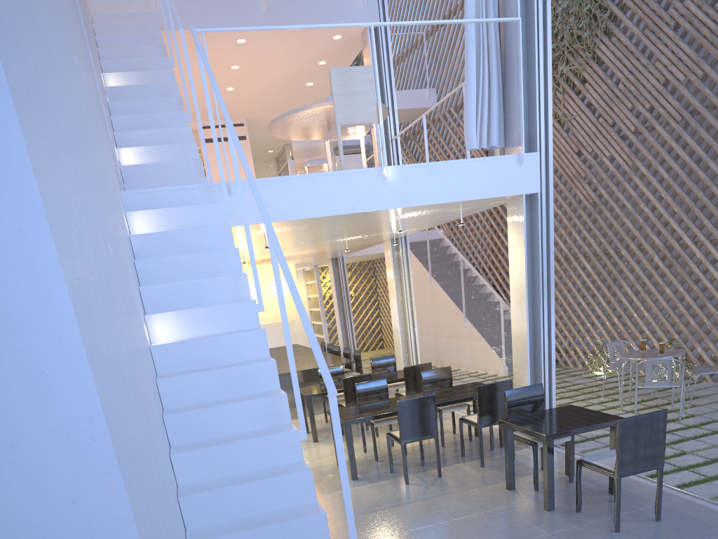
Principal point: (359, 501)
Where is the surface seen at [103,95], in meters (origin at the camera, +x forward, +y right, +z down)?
(2.61, -1.16, -1.84)

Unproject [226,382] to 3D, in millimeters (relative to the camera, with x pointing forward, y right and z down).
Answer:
(1787, -409, -368)

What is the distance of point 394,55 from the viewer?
6567mm

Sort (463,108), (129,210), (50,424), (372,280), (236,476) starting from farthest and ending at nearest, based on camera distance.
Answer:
(372,280) > (463,108) > (129,210) > (236,476) > (50,424)

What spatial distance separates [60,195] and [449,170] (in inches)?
87.5

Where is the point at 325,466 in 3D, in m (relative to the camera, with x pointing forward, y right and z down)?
(3.30, -0.19, -0.20)

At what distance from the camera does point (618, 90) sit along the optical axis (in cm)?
406

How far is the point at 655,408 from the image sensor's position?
11.6 feet

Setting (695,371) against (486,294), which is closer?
(695,371)

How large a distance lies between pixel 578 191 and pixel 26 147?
196 inches

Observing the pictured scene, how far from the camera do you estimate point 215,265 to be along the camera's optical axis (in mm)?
2083

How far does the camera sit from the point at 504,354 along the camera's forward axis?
16.7ft

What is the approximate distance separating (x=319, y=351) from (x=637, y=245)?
4.04 metres

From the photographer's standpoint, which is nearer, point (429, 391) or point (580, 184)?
point (429, 391)

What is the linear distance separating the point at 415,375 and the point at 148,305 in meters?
2.06

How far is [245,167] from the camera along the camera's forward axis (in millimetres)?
1628

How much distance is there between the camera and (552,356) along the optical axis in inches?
116

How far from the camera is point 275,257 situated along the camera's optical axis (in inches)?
60.1

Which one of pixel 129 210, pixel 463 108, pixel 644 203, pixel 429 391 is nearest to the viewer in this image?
pixel 129 210

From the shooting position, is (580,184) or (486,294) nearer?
(580,184)

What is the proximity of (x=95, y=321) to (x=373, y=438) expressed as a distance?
8.06 ft

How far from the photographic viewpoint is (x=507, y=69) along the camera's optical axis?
2574 mm

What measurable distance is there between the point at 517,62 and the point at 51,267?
8.82 ft
